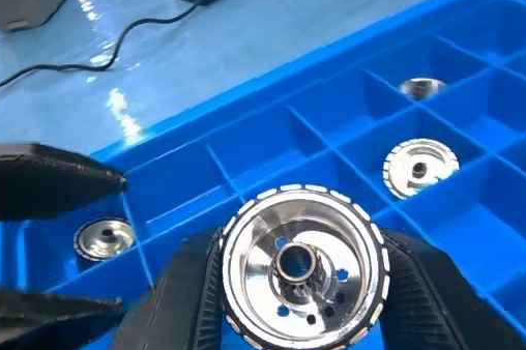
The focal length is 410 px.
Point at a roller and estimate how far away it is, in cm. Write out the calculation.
Position in the image: (301, 270)
Endpoints: (223, 279), (388, 264)
Size in pixels = √((388 - 223)² + (279 - 264)²) = 166 px
Actual size ≈ 3.5 cm
Depth = focal length · actual size / size in pixels = 410 · 3.5 / 166 = 8.6 cm
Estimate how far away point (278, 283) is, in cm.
9.1
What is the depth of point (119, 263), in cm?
19.5
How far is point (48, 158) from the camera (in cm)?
12.1
